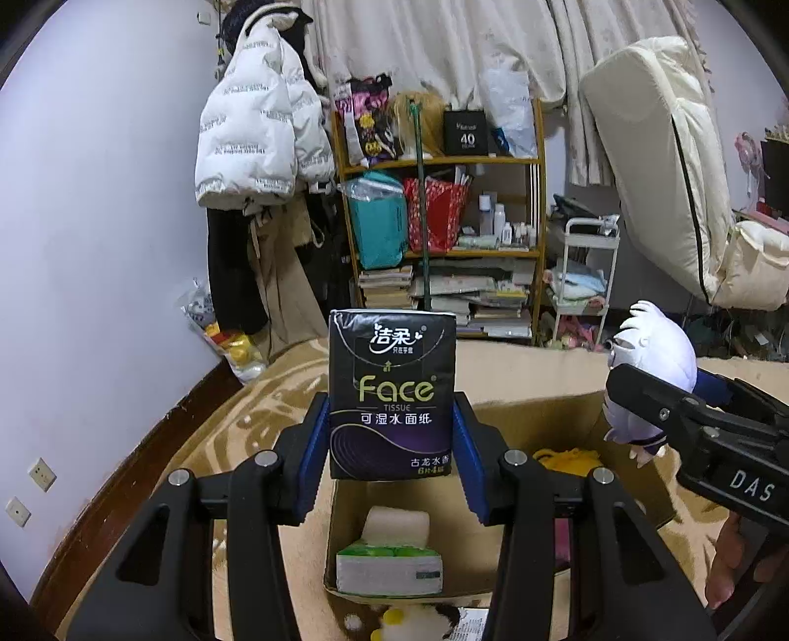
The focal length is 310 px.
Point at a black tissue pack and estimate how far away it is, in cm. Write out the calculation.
Pixel: (390, 361)
Endpoints: (329, 394), (453, 395)
Size in the image = √((453 − 329)² + (395 − 394)²) = 124 px
Physical size ≈ 4.4 cm
Distance from the camera = focal length × physical size / size in the image = 310 × 4.4 / 124 = 11.0 cm
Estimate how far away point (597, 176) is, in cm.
82.2
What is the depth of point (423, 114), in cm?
83.0
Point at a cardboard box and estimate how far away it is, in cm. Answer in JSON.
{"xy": [571, 421], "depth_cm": 23.9}
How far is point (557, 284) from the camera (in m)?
0.880
